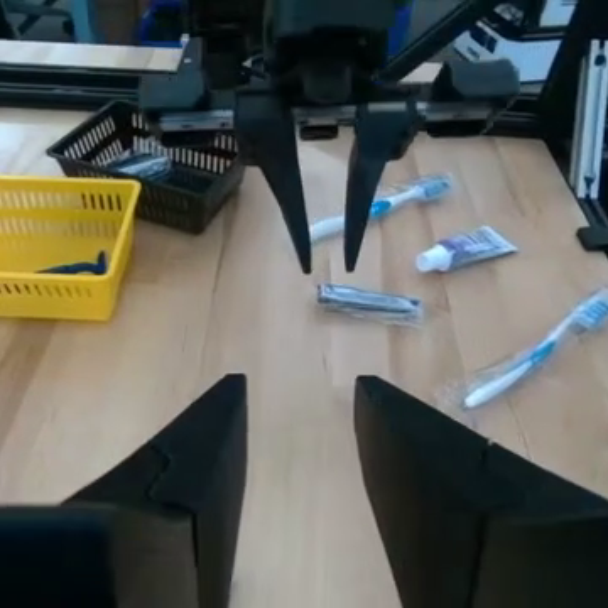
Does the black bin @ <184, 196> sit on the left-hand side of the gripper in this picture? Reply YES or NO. YES.
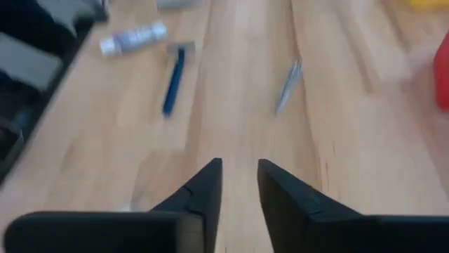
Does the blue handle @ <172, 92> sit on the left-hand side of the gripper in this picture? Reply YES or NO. YES.
